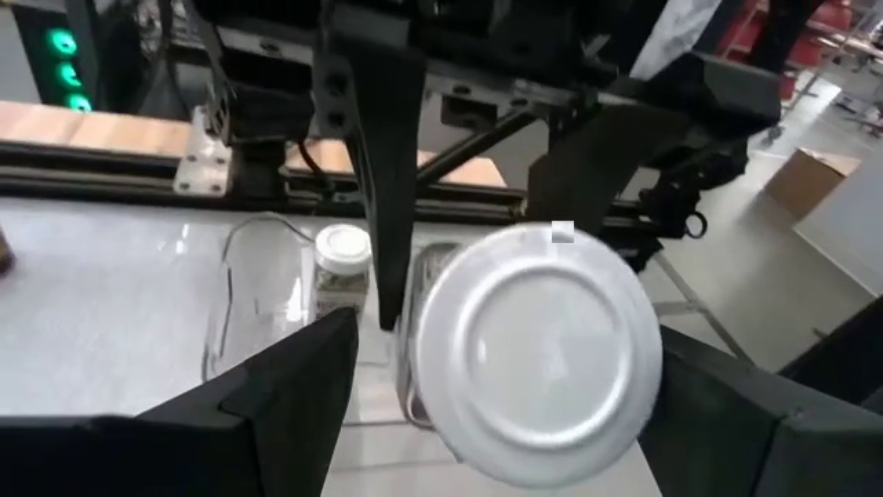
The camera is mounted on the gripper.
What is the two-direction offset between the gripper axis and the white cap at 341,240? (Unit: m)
left: 0.090, down: 0.054

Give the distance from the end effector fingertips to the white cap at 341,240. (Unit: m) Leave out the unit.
0.253

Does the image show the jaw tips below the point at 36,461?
no

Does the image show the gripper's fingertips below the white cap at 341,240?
yes

